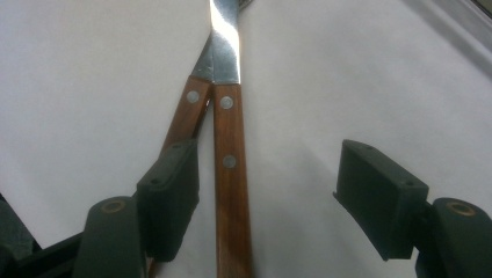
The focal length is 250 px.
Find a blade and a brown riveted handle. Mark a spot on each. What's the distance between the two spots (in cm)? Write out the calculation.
Blade: pixel (224, 73), depth ~ 12.4 cm
Brown riveted handle: pixel (234, 265), depth ~ 10.9 cm
Gap in the image plane ~ 8.8 cm
Depth gap = 12.4 - 10.9 = 1.5 cm
Straight-line distance = sqrt(gap in the image plane**2 + depth gap**2) = sqrt(8.8**2 + 1.5**2) = 8.9 cm
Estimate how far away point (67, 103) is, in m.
0.132
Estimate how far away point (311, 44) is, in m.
0.132
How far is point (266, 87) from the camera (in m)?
0.130
